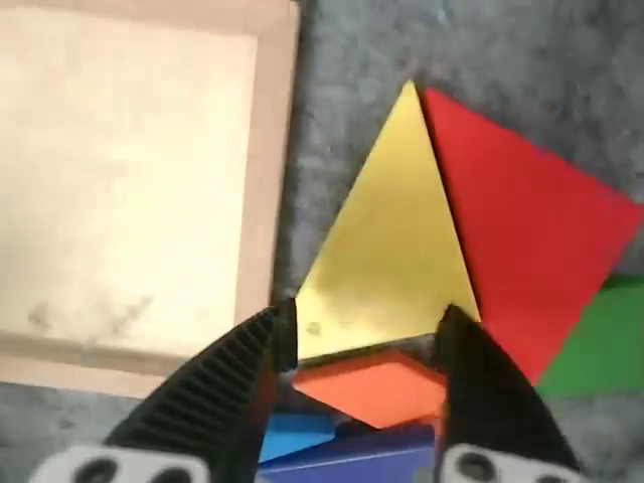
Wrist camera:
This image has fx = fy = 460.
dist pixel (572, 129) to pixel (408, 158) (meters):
0.046
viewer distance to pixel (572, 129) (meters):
0.127
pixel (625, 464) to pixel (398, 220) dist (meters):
0.120
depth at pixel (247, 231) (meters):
0.134
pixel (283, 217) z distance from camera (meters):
0.140
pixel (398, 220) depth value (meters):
0.132
